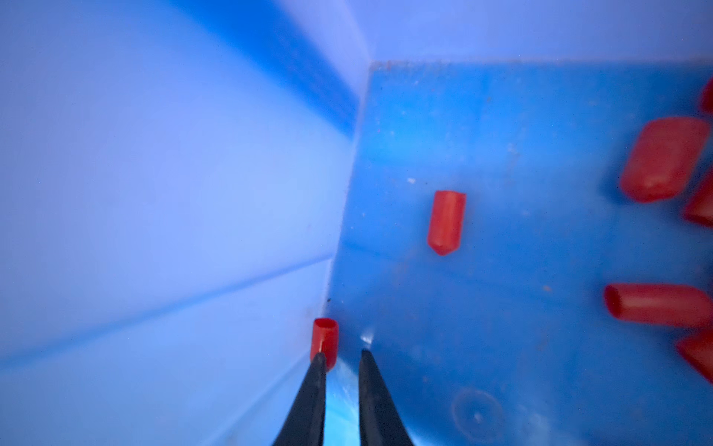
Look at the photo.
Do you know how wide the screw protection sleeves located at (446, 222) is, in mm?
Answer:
11 millimetres
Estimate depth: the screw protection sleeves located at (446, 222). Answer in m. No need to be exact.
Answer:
0.09 metres
